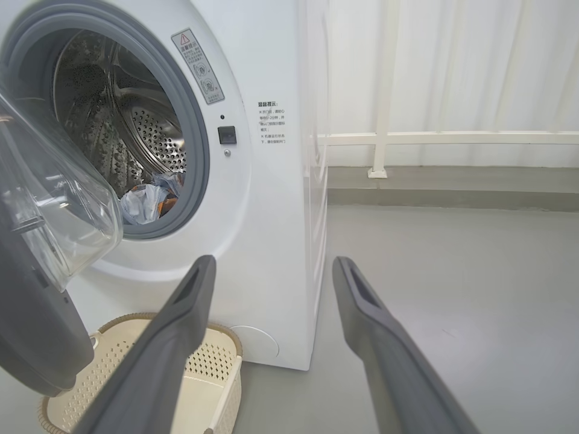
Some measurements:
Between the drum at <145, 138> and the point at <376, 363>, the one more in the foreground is the point at <376, 363>.
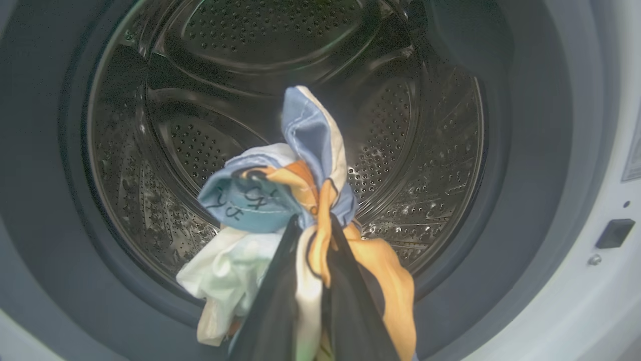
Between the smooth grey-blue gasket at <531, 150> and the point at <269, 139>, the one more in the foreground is the smooth grey-blue gasket at <531, 150>.
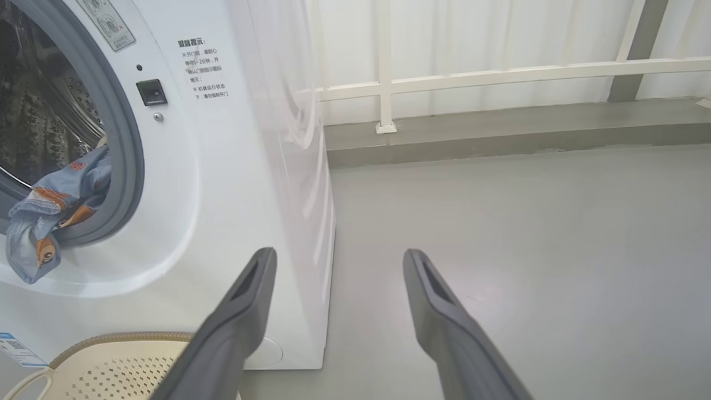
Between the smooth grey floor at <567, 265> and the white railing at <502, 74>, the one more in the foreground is the smooth grey floor.
